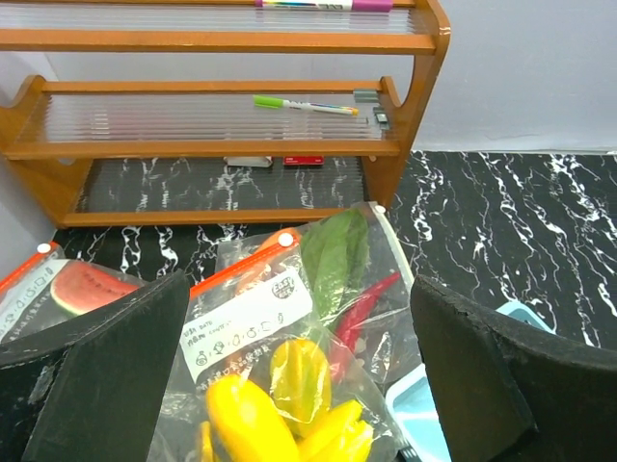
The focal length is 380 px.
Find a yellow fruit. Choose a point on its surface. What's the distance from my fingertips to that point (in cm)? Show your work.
Where the fingertips would meet: pixel (296, 281), depth ≈ 14.9 cm
Yellow fruit: pixel (254, 433), depth ≈ 32.6 cm
Forward = object depth - fingertip depth = 32.6 - 14.9 = 17.7 cm
Right of the fingertips ≈ -3.9 cm
Down from the fingertips ≈ 15.5 cm
Straight-line distance = sqrt(forward^2 + right^2 + down^2) = sqrt(17.7^2 + (-3.9)^2 + 15.5^2) = 23.8 cm
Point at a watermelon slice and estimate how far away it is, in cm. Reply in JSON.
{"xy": [82, 288], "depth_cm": 45.8}
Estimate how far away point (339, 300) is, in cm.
45.3
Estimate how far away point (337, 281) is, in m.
0.47
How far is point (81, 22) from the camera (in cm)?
36.5
